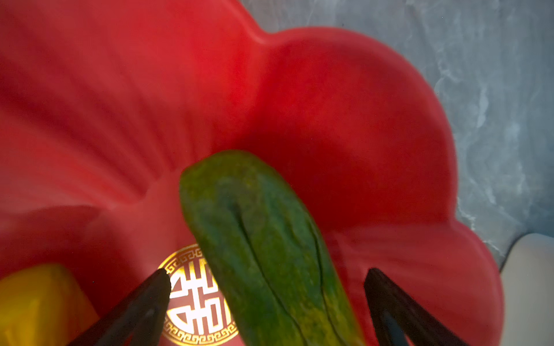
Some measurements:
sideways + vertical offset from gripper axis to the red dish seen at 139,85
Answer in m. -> 0.046 to the left, then 0.081 up
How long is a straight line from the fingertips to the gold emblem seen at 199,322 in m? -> 0.055
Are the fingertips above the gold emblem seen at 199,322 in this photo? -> yes
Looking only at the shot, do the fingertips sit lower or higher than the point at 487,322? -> higher
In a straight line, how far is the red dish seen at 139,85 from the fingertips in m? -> 0.094
